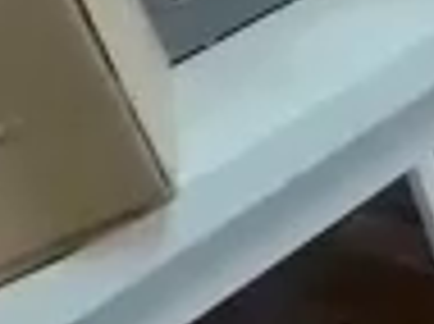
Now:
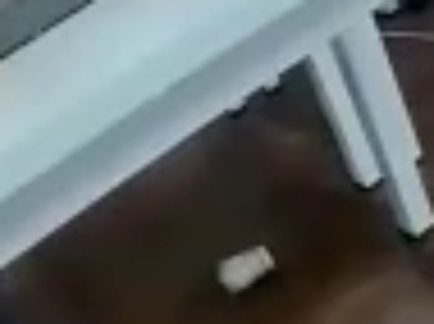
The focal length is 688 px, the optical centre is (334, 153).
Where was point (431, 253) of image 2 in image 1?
out of view
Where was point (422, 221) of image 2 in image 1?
out of view
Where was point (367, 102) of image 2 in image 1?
out of view
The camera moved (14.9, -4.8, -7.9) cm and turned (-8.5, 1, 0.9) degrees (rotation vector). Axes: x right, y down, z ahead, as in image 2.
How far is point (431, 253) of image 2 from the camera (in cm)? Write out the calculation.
In image 1: out of view, so can't triangulate
Depth by eye: about 129.2 cm
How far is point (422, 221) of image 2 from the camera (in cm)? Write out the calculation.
In image 1: out of view, so can't triangulate
Depth by eye: about 131.9 cm
